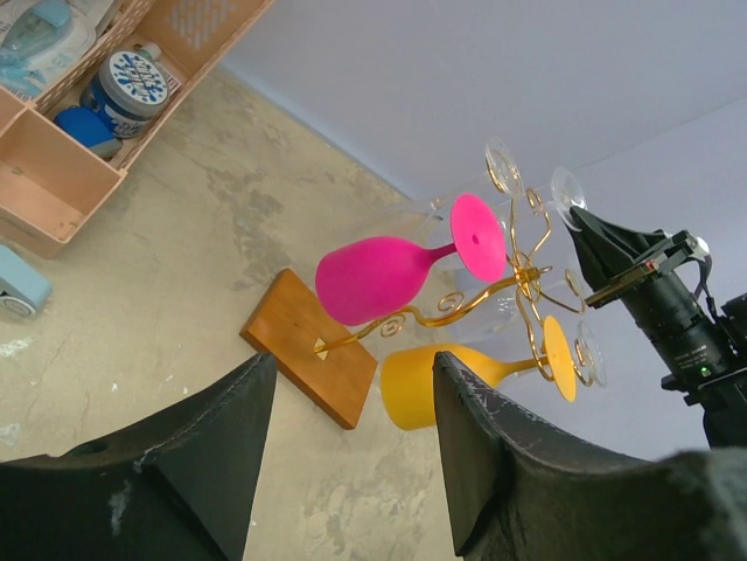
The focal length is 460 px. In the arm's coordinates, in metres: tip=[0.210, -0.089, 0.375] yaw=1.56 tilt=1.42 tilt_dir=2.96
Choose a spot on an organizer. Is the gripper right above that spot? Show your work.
Organizer: pixel (55, 184)
Spot straight below the gripper: (14, 465)
Error right in the picture ≈ -0.056 m (as if seen from straight overhead; perspective puts the point's pixel right of the landing spot)
Error up in the picture ≈ 0.239 m
Picture right, in the arm's axes = (cos(yaw), sin(yaw)) = (cos(1.56), sin(1.56)) = (0.011, 1.000)
Picture up, in the arm's axes = (-sin(yaw), cos(yaw)) = (-1.000, 0.011)
Move = error right * picture right + error up * picture up = -0.056 * (0.011, 1.000) + 0.239 * (-1.000, 0.011) = (-0.240, -0.053) m
New position = tip + move = (0.210, -0.089) + (-0.240, -0.053) = (-0.030, -0.142) m
Length of the move = sqrt((-0.240)^2 + (-0.053)^2) = 0.246 m
Lined up (within 0.02 m)? 0.246 >= 0.02, so no
